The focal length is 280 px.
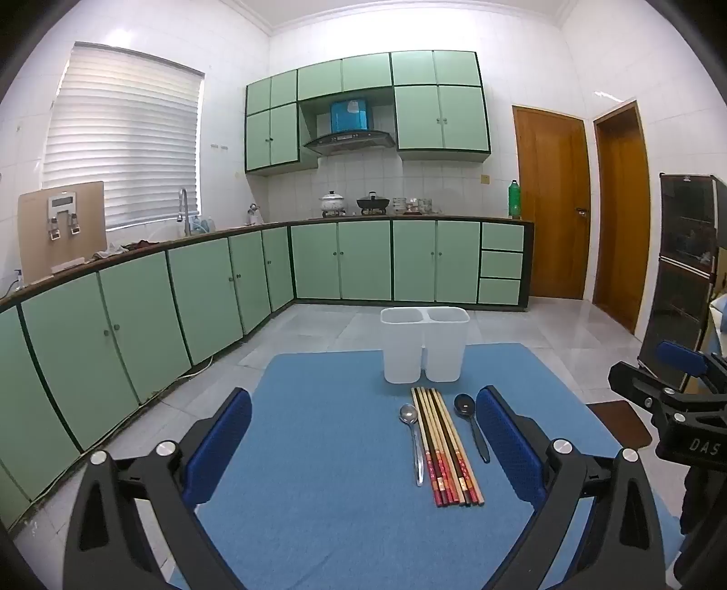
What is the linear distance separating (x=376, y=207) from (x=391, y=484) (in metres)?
2.35

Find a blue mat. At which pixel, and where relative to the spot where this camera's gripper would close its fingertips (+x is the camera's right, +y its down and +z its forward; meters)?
(318,431), offset (-0.062, 0.143, 0.240)

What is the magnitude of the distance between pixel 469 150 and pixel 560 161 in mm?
1110

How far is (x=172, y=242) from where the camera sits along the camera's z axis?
1192 millimetres

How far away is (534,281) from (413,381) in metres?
2.57

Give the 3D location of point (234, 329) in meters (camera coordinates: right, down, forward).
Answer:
(-0.842, 0.143, 1.703)

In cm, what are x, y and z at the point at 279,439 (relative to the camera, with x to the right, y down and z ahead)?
(-11.8, 18.7, 35.5)

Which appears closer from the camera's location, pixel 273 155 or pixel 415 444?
pixel 415 444

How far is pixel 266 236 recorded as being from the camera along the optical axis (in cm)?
206.0

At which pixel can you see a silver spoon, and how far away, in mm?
(414, 438), 345 mm

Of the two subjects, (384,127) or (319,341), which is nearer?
(319,341)

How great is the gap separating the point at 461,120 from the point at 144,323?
253.8cm

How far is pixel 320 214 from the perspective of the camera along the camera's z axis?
2.77m

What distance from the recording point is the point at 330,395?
45.6cm

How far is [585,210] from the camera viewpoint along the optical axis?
201.0 cm

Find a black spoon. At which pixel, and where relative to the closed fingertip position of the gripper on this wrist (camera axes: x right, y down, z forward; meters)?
(468, 414), offset (0.157, 0.122, 0.239)

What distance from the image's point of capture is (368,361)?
0.56 meters

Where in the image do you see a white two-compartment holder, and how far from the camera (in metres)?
(425, 345), 0.449 metres

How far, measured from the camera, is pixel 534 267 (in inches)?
93.73

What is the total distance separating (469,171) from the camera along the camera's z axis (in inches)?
88.77

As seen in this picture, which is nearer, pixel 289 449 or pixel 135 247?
pixel 289 449
